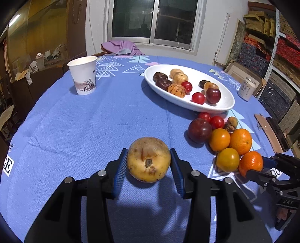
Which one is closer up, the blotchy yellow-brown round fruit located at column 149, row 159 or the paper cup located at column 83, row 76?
the blotchy yellow-brown round fruit

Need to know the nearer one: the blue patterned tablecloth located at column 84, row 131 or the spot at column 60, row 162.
the spot at column 60, row 162

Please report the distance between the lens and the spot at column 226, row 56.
114.7 centimeters

